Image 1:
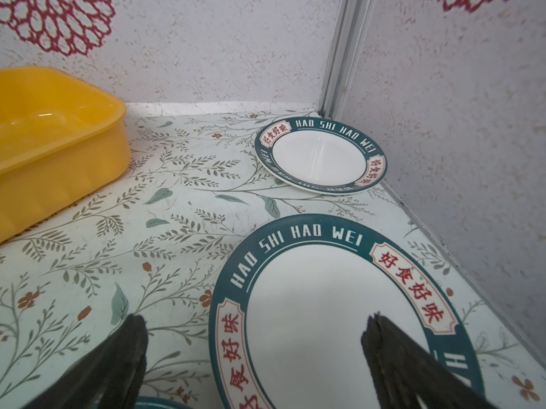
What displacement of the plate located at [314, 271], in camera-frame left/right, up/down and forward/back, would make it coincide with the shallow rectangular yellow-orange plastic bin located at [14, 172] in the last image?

23.8 centimetres to the left, 8.0 centimetres up and 2.9 centimetres back

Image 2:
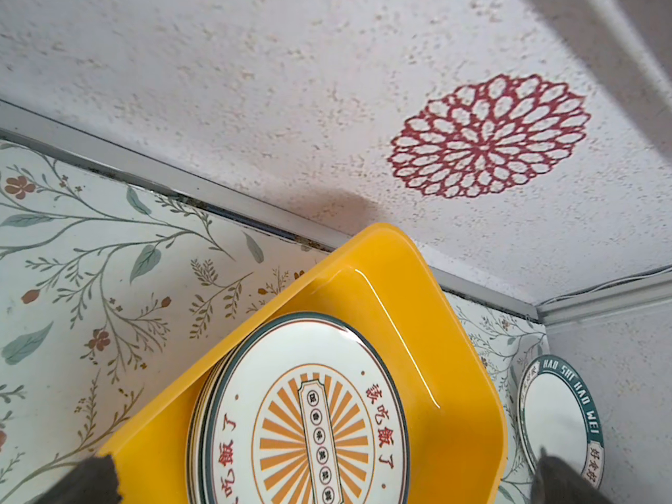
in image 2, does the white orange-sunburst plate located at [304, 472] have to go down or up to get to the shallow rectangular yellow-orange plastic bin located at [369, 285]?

Up

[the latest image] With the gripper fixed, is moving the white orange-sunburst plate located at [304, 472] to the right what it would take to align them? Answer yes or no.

Yes

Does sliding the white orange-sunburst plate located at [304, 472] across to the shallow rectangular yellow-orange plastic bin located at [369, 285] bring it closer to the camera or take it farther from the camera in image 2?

Farther

